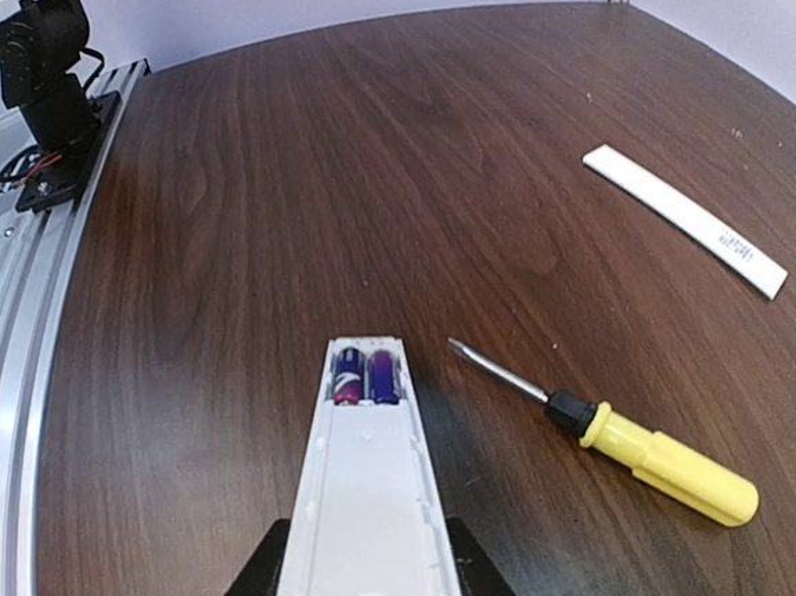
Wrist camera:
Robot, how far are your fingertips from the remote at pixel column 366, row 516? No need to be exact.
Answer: 16 mm
